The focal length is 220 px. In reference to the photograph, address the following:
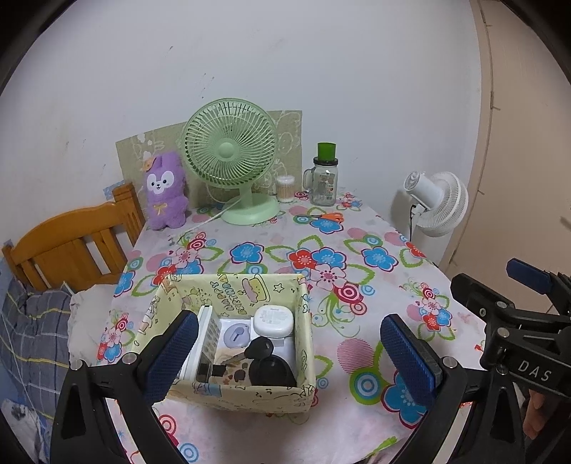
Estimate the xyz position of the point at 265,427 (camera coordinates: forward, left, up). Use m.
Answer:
(0.198, 0.026, -0.212)

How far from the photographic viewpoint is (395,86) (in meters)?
0.577

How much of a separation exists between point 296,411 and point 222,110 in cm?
51.8

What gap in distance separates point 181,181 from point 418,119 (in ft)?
3.032

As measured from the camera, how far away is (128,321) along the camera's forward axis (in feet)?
1.022

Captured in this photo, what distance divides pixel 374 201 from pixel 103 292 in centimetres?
102.5

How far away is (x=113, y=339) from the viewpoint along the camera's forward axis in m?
0.275

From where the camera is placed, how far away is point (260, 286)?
27.9 cm

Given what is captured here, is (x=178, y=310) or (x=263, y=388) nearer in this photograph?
(x=263, y=388)

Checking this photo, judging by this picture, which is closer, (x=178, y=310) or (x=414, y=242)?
(x=178, y=310)

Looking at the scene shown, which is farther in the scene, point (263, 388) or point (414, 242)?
point (414, 242)

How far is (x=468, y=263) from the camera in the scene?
103.1 centimetres

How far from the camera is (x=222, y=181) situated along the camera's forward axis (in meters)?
0.476

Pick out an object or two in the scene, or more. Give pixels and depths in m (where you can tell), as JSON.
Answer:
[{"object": "black key", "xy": [258, 350], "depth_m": 0.253}, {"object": "green desk fan", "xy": [232, 150], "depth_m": 0.411}, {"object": "cotton-swab pot", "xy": [285, 187], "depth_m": 0.648}, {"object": "purple plush", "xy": [164, 188], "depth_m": 0.519}, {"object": "glass jar mug", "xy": [323, 183]}, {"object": "fabric storage box", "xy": [235, 391], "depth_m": 0.156}]

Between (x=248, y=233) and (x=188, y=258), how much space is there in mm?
159

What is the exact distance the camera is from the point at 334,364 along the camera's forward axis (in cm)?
26.6

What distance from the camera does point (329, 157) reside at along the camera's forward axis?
567 millimetres

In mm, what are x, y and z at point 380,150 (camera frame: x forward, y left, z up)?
(734, -361, 383)
